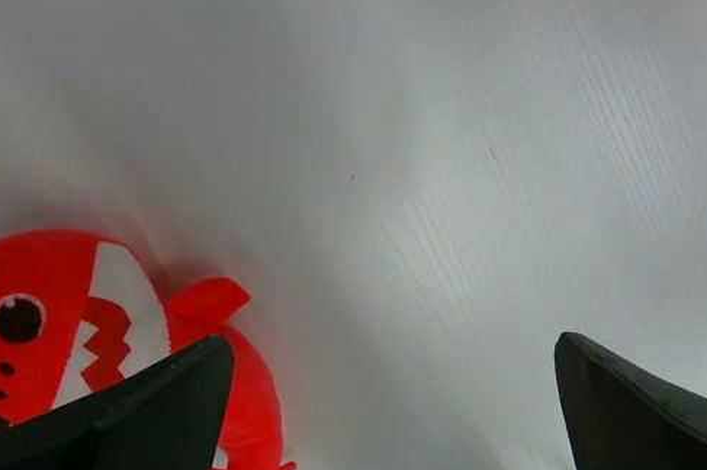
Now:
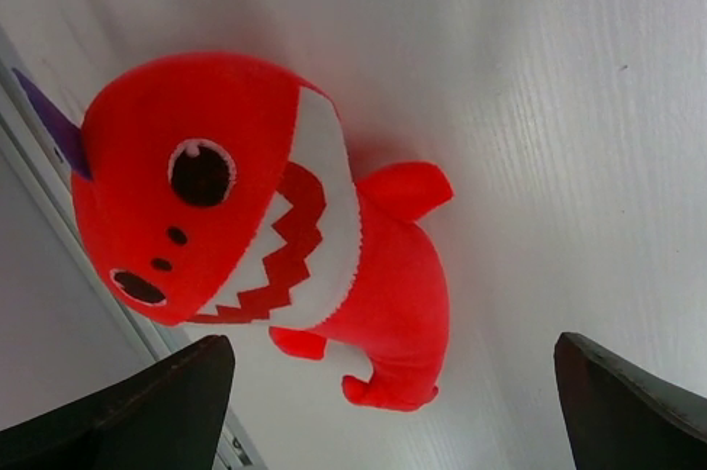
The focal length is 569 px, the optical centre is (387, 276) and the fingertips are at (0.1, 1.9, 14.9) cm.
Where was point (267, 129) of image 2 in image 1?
[69, 277]
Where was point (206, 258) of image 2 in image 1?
[33, 382]
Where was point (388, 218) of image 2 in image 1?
[197, 325]
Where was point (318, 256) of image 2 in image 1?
[130, 363]
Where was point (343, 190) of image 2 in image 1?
[148, 310]
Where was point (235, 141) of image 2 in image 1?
[43, 290]
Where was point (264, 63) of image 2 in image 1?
[70, 231]
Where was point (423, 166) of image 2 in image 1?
[217, 280]
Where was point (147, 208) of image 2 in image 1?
out of view
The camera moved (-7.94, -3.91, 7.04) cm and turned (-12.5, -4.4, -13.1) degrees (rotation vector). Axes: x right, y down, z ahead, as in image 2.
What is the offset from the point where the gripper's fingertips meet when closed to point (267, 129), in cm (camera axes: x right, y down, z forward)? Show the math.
In image 1: (69, 277)
Lens distortion: small
With the camera's turn undone = (69, 277) rotated by (12.5, 4.4, 13.1) degrees = (136, 86)
Disparity in x = 136 - 267 = -131 px
Pixels from centre = 136 - 387 = -251 px
Depth = (focal length * move right - pixels from centre * move ahead) / disparity = (569 * (-7.94) - (-251) * 7.04) / (-131) = (-4517.86 - (-1767.04)) / (-131) = -2750.82 / (-131) = 21.0 cm
Right of the camera = (x - centre x) * depth / focal length = (267 - 387) * 21.0 / 569 = -4.4 cm
Down from the camera = (y - centre y) * depth / focal length = (129 - 276) * 21.0 / 569 = -5.4 cm
From the fingertips = (right, down, depth) - fingertips = (-4.4, -5.4, 21.0) - (0.1, 1.9, 14.9) = (-4.5, -7.3, 6.1) cm
Between the fingers? no
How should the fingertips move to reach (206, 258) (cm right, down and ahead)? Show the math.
In image 1: (33, 382)
Lens distortion: small
With the camera's turn undone = (33, 382) rotated by (12.5, 4.4, 13.1) degrees = (91, 182)
Disparity in x = 91 - 206 = -115 px
Pixels from centre = 91 - 387 = -296 px
Depth = (focal length * move right - pixels from centre * move ahead) / disparity = (569 * (-7.94) - (-296) * 7.04) / (-115) = (-4517.86 - (-2083.84)) / (-115) = -2434.02 / (-115) = 21.2 cm
Right of the camera = (x - centre x) * depth / focal length = (206 - 387) * 21.2 / 569 = -6.7 cm
Down from the camera = (y - centre y) * depth / focal length = (258 - 276) * 21.2 / 569 = -0.7 cm
From the fingertips = (right, down, depth) - fingertips = (-6.7, -0.7, 21.2) - (0.1, 1.9, 14.9) = (-6.8, -2.6, 6.3) cm
Between the fingers? no
